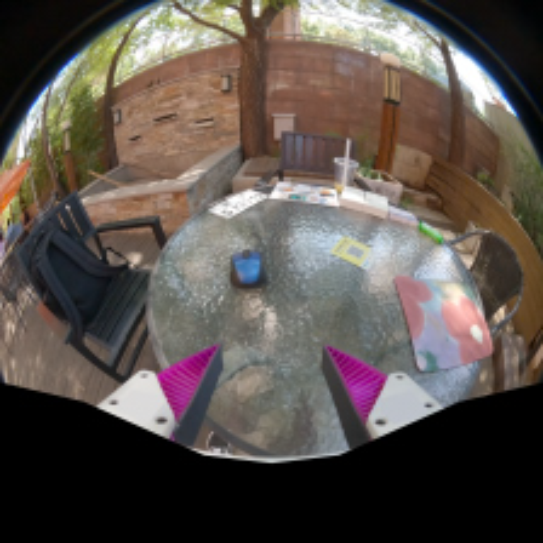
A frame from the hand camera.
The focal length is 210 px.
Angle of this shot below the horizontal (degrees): 44 degrees
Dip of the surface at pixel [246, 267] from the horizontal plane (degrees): 16 degrees
